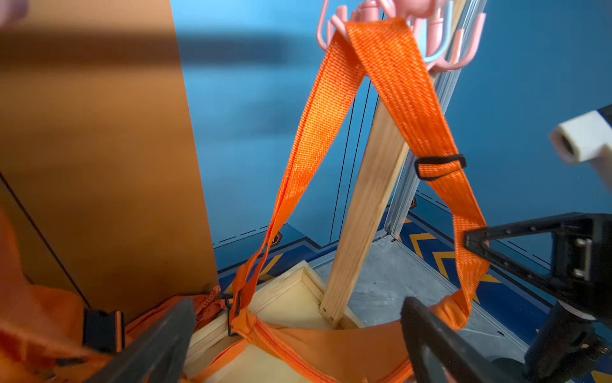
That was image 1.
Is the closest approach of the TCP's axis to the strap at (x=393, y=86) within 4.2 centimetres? No
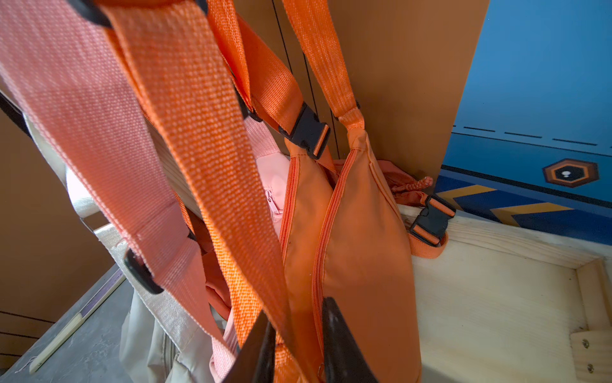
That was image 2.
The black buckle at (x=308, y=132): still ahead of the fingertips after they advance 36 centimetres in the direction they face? No
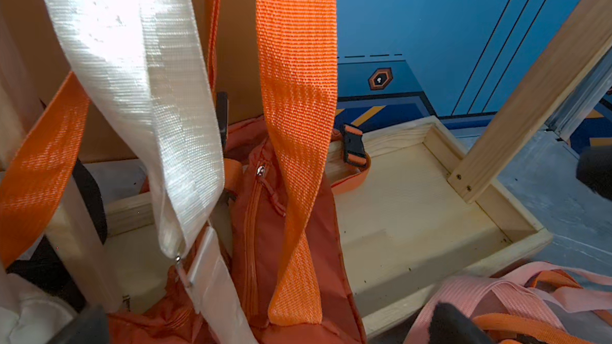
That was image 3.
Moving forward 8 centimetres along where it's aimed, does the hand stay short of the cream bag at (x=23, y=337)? No
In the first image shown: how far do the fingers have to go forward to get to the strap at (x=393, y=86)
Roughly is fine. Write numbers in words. Nine centimetres
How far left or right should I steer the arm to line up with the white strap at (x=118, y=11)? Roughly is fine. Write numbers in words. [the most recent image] Five centimetres to the left
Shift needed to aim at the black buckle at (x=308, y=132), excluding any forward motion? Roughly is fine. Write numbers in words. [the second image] One centimetre to the right / three centimetres up
